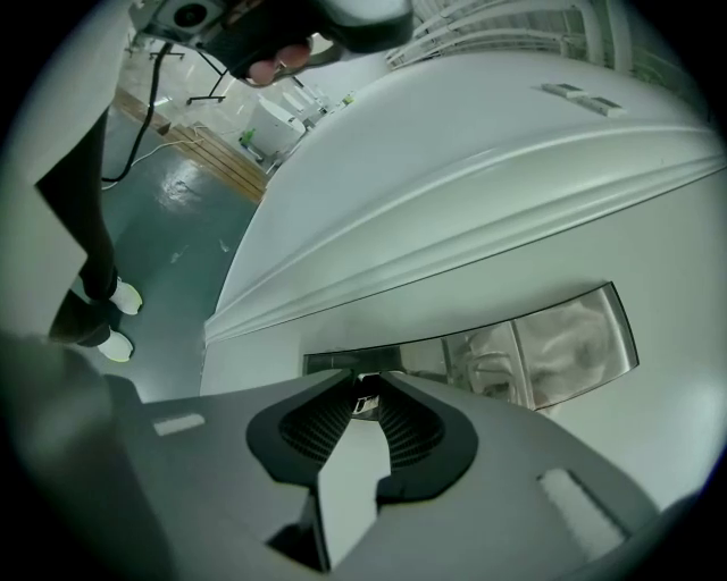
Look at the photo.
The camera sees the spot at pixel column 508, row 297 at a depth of 113 millimetres.
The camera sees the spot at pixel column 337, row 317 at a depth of 210 millimetres.
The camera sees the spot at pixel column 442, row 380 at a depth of 109 millimetres.
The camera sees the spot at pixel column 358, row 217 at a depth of 218 millimetres.
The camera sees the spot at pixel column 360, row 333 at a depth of 181 millimetres.
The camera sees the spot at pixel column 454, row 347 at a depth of 116 millimetres.
